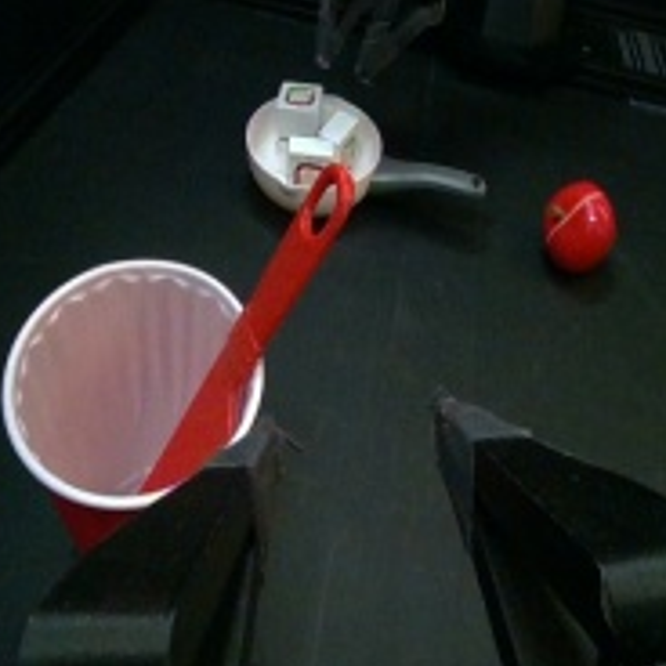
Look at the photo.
Prompt: Kindly provide the distance between the spot at (269, 371) and the spot at (146, 447).
A) 11.1 cm B) 44.7 cm C) 89.7 cm D) 22.3 cm
Response: A

Prompt: Which is closer to the camera if you compare the spot at (251, 132) and the spot at (269, 371)?
A) the spot at (269, 371) B) the spot at (251, 132)
Response: A

Prompt: Estimate how far from the lens the spot at (468, 367) is.
A) 68.1 cm B) 14.2 cm C) 23.9 cm D) 40.3 cm
Response: D

Prompt: In this picture, how far from the camera is the spot at (240, 389)?
A) 11.5 cm B) 22.3 cm
Response: B

Prompt: How much distance separates the camera from the spot at (302, 475)?
A) 332.5 cm B) 34.5 cm C) 156.3 cm D) 73.4 cm
Response: B

Prompt: Camera distance of the spot at (146, 447)?
A) 127.1 cm B) 61.0 cm C) 29.2 cm
Response: C

Prompt: How far into the scene is the spot at (280, 175), counting from the camera?
A) 47.7 cm B) 22.8 cm
Response: A

